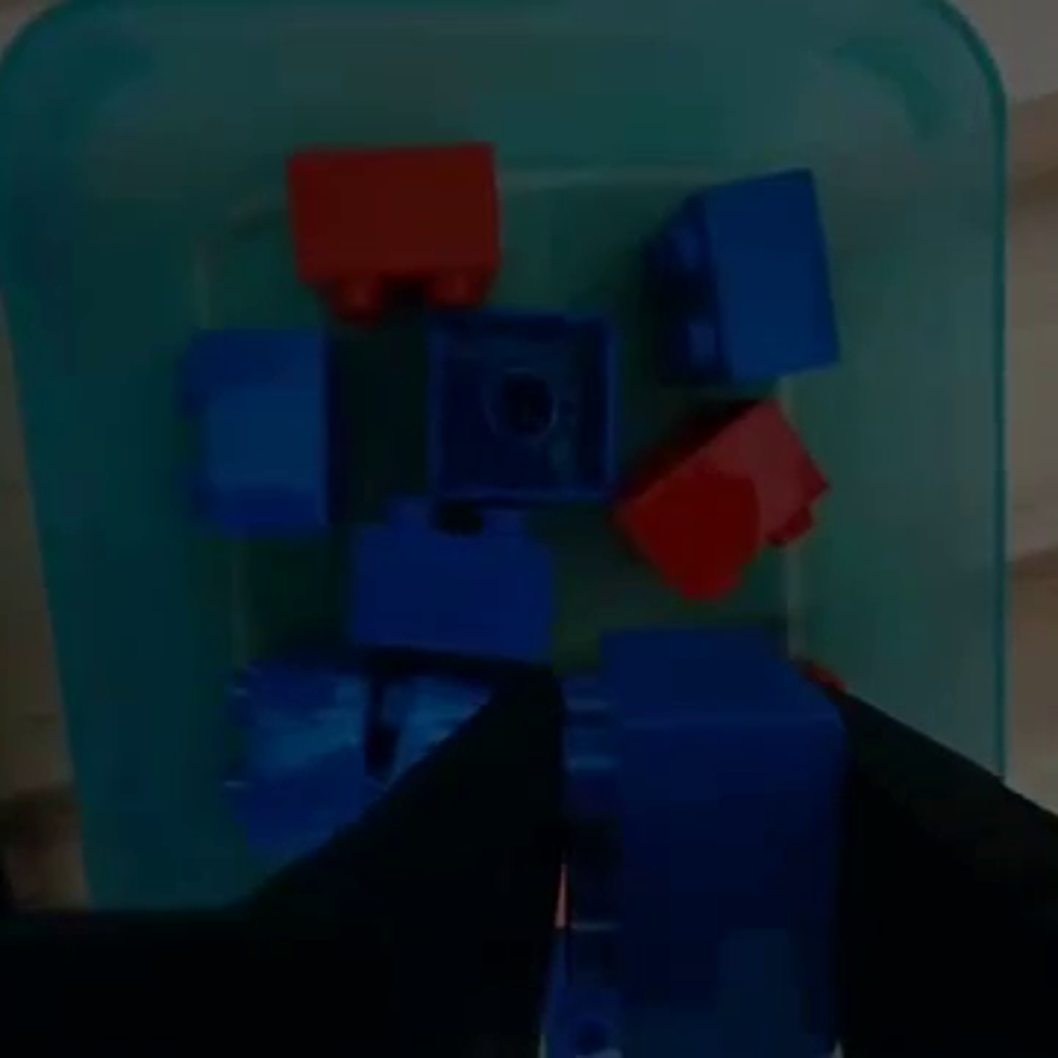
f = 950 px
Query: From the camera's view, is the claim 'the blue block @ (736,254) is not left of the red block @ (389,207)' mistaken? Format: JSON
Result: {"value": "no"}
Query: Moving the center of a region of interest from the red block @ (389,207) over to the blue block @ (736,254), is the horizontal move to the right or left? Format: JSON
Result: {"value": "right"}
